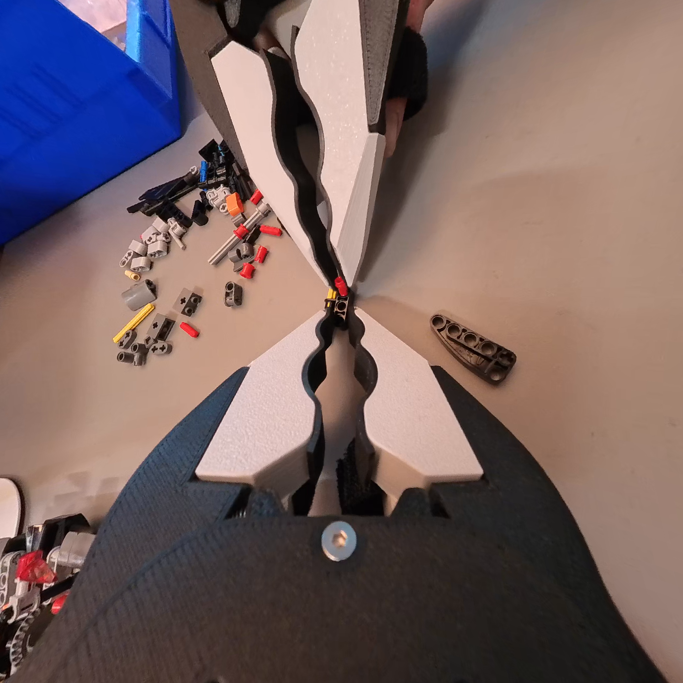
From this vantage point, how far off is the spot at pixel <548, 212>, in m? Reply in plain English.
I'd estimate 0.135 m.
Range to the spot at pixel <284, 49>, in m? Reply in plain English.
About 0.120 m.
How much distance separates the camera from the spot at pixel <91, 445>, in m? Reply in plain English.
Its depth is about 0.198 m.
